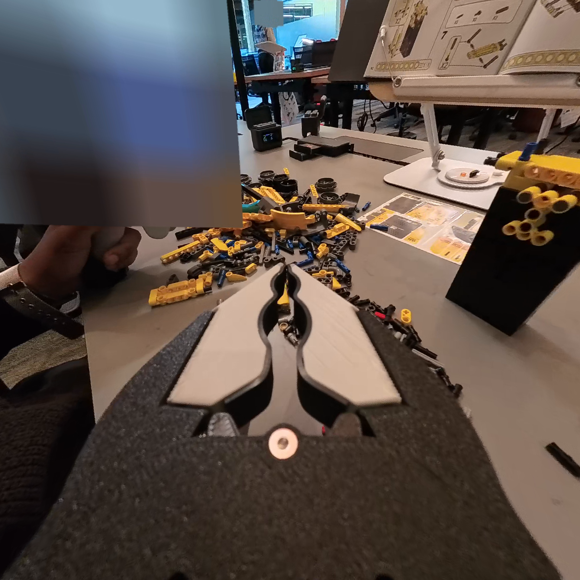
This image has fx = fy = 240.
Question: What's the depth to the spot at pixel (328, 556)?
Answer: The depth is 3.8 centimetres.

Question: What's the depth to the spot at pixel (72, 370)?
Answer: The depth is 32.8 centimetres.

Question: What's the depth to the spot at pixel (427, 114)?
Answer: The depth is 37.2 centimetres.

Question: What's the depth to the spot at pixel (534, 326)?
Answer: The depth is 20.1 centimetres.

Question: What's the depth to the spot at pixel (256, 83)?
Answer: The depth is 283.1 centimetres.

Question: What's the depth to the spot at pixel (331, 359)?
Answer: The depth is 7.6 centimetres.

